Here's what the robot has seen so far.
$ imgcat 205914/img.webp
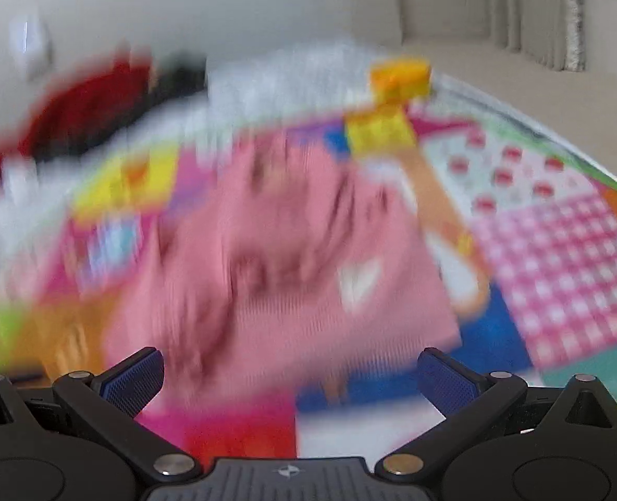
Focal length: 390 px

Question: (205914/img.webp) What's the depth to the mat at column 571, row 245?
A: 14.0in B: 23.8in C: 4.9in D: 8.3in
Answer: A

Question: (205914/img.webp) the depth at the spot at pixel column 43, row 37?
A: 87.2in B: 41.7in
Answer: B

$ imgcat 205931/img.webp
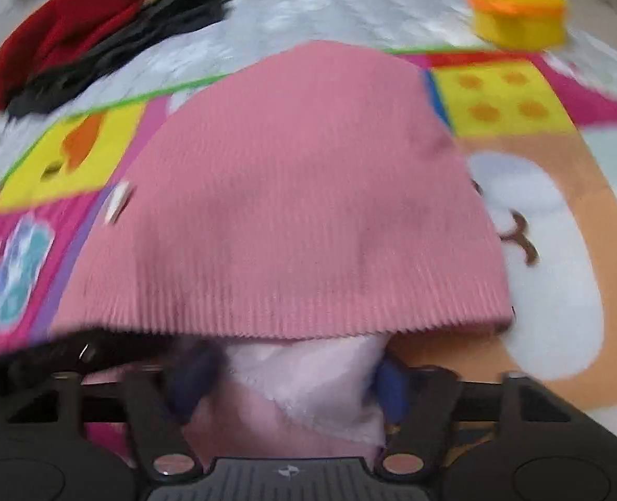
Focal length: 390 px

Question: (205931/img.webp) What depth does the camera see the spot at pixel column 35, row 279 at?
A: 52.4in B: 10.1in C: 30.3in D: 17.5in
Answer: B

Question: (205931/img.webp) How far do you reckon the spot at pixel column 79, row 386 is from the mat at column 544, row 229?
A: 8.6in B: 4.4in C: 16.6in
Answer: A

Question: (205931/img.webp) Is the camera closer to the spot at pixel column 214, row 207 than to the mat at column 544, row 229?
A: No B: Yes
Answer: B

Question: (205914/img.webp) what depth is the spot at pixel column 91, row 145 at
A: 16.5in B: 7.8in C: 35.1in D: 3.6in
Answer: C

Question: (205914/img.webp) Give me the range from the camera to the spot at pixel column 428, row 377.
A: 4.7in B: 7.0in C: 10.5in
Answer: A

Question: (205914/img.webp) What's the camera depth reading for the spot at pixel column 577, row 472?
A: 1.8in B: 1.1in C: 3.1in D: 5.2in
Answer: A

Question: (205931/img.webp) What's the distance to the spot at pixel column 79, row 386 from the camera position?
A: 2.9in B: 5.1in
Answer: A

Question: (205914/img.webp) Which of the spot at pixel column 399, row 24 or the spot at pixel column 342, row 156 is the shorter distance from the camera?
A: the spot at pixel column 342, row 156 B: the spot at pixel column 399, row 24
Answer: A

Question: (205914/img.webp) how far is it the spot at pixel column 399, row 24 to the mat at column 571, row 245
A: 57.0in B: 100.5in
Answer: A

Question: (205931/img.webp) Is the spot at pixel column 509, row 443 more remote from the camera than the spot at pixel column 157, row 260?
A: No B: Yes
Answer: A

